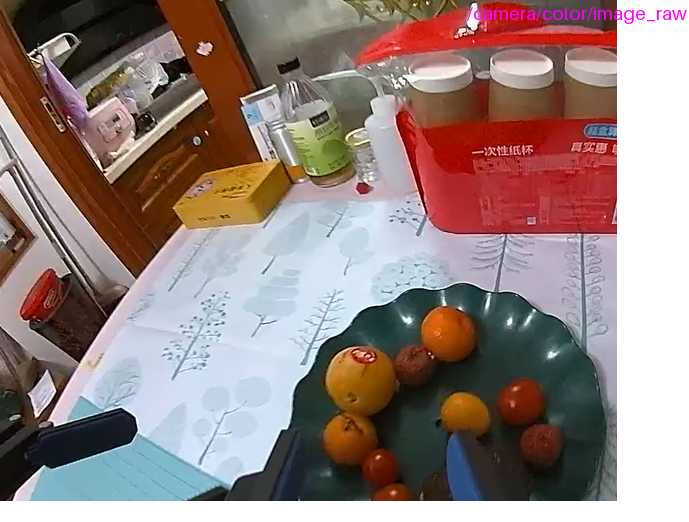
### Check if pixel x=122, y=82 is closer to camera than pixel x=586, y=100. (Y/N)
N

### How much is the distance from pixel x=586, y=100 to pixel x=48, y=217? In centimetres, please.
160.8 cm

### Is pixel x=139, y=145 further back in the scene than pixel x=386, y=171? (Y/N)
Y

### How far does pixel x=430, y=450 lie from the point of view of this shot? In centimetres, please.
26.0 cm

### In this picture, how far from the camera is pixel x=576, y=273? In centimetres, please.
32.7 cm

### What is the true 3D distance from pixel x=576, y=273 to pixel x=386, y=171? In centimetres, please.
27.1 cm

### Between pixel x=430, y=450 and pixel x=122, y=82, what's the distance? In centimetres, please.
174.5 cm

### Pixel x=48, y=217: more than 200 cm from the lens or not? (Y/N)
N

